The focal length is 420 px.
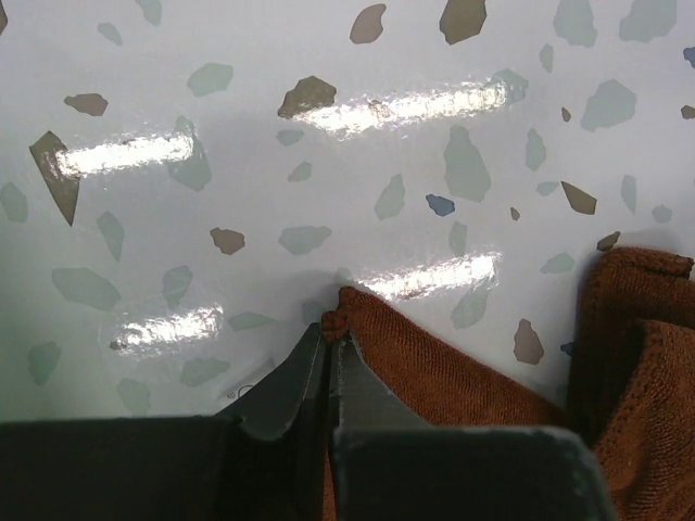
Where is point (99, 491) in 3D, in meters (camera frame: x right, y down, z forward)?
(-0.018, 0.016, 0.030)

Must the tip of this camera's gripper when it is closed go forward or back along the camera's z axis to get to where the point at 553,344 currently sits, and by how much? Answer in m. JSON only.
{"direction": "forward", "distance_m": 0.021}

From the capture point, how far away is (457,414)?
16.3cm

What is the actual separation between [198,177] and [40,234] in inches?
2.02

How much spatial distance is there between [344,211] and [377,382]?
6.6 centimetres

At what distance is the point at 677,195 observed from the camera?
0.532ft

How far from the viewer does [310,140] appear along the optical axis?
0.446 ft

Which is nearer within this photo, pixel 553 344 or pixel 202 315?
pixel 202 315

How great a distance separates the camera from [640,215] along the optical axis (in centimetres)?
16.2

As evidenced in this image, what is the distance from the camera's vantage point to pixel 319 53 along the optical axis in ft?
0.427

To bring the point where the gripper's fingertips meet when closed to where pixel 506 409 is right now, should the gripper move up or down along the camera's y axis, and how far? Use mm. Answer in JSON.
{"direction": "down", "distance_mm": 33}

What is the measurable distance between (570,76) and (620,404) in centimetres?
11.2

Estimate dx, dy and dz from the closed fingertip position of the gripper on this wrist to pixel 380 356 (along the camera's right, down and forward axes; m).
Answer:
(0.018, 0.009, 0.007)

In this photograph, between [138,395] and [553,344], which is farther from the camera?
[553,344]

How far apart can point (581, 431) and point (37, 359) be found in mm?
201

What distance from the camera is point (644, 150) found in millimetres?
155

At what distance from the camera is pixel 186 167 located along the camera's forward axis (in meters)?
0.132

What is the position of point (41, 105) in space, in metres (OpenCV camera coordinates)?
(-0.091, -0.046, 0.122)

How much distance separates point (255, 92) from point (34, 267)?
0.290 feet

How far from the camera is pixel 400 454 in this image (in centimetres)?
3.2

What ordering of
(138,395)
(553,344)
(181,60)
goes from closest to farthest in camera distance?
(181,60), (138,395), (553,344)

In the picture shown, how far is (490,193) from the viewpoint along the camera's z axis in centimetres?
15.0

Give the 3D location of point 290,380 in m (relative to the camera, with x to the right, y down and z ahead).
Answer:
(-0.014, 0.026, 0.094)

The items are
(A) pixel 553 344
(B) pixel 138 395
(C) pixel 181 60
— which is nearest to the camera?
(C) pixel 181 60

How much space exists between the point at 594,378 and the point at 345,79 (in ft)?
0.474

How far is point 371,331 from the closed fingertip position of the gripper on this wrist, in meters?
0.015

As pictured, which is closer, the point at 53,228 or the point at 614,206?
the point at 53,228
